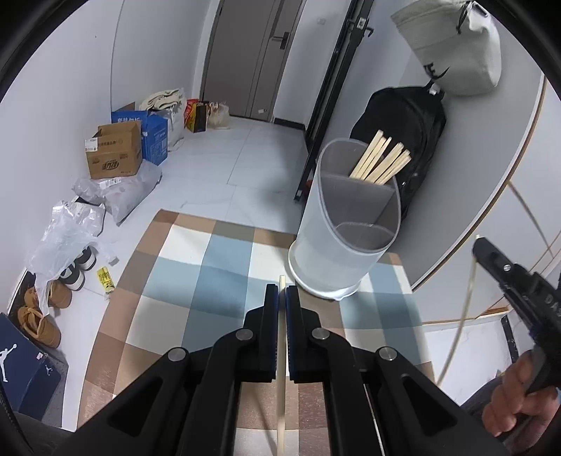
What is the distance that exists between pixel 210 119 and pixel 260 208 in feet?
3.793

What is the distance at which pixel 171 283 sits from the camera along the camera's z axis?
23.7cm

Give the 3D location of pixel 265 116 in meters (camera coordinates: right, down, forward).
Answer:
(-0.164, -1.363, 2.123)

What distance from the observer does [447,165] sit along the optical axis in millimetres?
345

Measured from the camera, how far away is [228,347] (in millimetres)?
69

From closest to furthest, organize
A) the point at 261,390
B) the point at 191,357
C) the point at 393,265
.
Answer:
the point at 191,357 → the point at 261,390 → the point at 393,265

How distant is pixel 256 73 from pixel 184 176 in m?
1.545

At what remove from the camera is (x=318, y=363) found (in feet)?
0.218

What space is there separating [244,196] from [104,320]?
3.182 feet

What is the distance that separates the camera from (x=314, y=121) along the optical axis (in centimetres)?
188.5

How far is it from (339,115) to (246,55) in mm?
1437

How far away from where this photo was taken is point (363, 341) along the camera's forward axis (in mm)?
243

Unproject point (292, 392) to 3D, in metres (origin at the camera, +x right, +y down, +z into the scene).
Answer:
(0.013, 0.158, 0.183)

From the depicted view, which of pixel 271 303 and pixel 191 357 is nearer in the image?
pixel 191 357

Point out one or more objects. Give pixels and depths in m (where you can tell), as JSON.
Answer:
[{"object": "checked tablecloth", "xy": [196, 298], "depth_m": 0.235}, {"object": "translucent white utensil holder", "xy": [345, 225], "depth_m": 0.217}, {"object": "black backpack", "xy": [403, 140], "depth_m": 0.338}, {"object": "pale bag", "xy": [452, 46]}]

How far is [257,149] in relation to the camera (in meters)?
1.548

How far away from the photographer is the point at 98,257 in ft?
2.015

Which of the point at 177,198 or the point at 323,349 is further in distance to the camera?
the point at 177,198
